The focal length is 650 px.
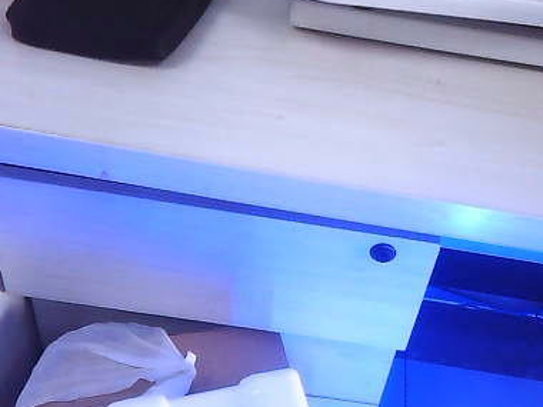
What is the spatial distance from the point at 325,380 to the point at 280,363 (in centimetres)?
12.7

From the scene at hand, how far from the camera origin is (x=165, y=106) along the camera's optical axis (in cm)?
37.8

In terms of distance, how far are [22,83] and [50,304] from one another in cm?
34.6

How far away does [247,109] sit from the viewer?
38.5 cm

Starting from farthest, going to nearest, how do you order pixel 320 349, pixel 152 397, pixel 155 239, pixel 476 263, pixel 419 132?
1. pixel 476 263
2. pixel 320 349
3. pixel 155 239
4. pixel 152 397
5. pixel 419 132

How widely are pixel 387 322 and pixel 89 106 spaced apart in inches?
14.56

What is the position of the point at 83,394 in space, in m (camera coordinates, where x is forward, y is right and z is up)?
(0.585, -0.162, -0.166)

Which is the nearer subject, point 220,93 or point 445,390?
point 220,93

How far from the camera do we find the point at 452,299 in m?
1.267

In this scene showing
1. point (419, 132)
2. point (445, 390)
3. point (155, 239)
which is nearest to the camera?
point (419, 132)

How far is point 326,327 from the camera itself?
637mm

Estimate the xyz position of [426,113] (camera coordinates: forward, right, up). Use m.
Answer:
(0.401, 0.097, 0.057)

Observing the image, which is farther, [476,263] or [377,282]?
[476,263]

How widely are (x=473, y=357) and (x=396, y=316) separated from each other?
25.50 inches

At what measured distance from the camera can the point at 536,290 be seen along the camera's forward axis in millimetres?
1269

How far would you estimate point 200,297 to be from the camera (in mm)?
625

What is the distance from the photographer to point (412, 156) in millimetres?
367

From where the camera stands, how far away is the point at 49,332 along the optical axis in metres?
0.696

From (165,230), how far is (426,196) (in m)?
0.287

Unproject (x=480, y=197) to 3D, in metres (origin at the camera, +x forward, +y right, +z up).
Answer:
(0.345, 0.114, 0.003)

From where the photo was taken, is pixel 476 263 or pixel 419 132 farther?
pixel 476 263

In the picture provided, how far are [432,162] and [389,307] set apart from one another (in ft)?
0.892

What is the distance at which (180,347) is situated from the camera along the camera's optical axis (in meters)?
0.635
